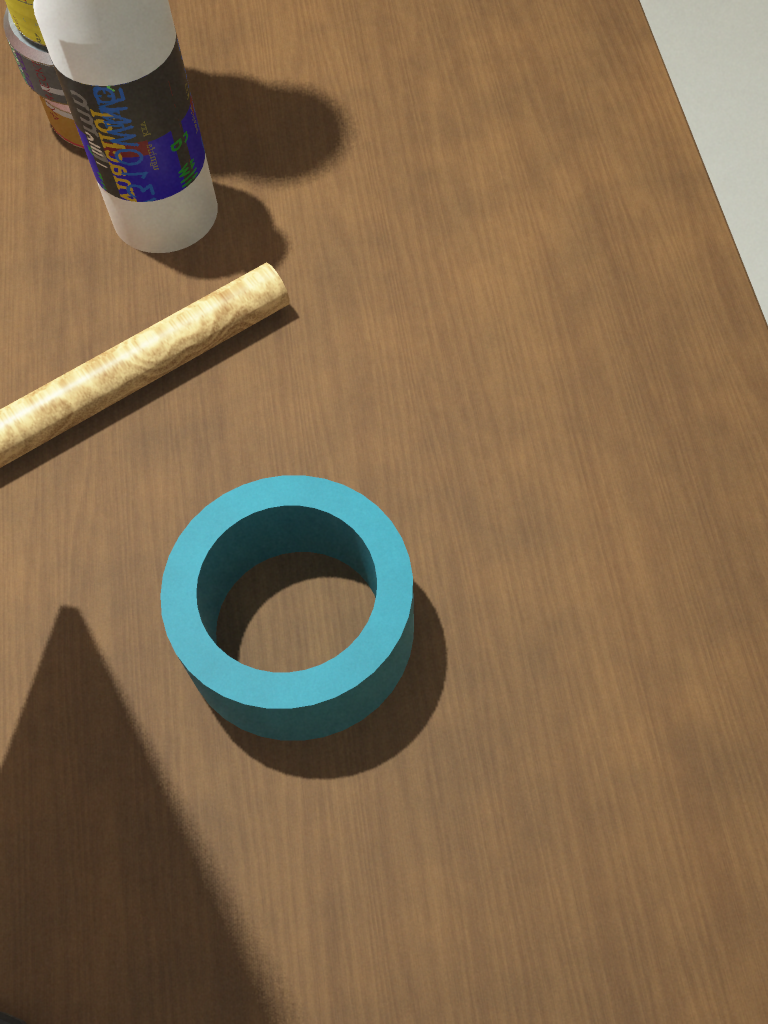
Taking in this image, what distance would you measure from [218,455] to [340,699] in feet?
0.525

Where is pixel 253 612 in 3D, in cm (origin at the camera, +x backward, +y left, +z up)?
(-49.7, 6.0, -4.7)

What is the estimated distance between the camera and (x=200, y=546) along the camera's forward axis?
1.508 feet

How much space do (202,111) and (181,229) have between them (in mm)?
106

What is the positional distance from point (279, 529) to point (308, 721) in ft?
0.298

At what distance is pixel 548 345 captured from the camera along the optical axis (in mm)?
559

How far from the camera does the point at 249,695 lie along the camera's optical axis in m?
0.429

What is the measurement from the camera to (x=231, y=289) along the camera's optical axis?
0.551 m

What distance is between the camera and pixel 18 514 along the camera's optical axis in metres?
0.524

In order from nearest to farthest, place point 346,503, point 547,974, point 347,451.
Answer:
point 547,974, point 346,503, point 347,451

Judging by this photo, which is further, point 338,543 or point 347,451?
point 347,451

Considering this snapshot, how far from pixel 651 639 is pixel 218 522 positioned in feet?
0.658

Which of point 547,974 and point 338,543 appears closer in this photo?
point 547,974

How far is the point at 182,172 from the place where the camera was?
0.555m

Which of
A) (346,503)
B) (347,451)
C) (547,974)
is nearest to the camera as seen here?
(547,974)

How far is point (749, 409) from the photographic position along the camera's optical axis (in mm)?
537

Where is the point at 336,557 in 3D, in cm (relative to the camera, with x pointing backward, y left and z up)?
(-50.6, 2.2, -2.1)

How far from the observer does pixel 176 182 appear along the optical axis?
557 millimetres

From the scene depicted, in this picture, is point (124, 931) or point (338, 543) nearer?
point (124, 931)

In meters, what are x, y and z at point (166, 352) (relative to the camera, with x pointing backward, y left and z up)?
(-0.540, 0.109, 0.080)

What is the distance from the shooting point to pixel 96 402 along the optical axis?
1.748 feet

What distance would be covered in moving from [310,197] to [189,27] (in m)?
0.166

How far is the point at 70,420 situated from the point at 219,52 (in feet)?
0.926
